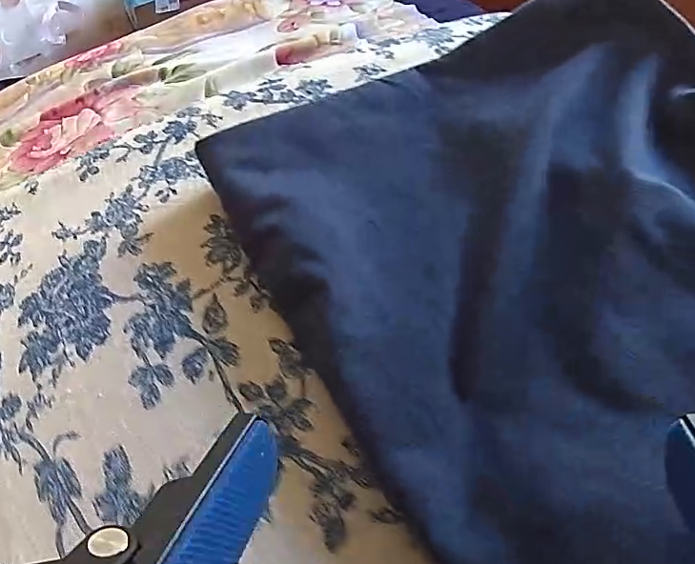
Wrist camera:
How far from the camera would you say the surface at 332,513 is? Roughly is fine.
16 cm
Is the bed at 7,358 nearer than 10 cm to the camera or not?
no
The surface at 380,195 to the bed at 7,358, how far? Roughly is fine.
17 cm
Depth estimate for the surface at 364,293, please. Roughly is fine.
20 cm
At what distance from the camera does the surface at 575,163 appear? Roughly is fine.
22 cm
